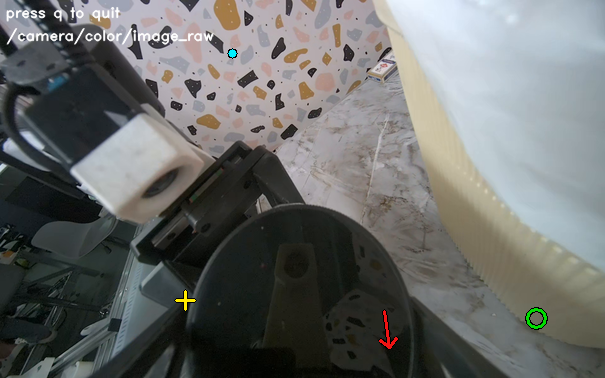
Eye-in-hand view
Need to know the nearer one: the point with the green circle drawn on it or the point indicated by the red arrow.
The point indicated by the red arrow

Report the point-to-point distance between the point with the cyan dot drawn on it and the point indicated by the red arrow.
61.8 cm

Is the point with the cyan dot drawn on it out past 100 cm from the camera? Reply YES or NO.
NO

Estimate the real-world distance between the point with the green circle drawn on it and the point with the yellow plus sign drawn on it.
28.3 cm

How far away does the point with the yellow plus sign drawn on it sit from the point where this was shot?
9.2 cm

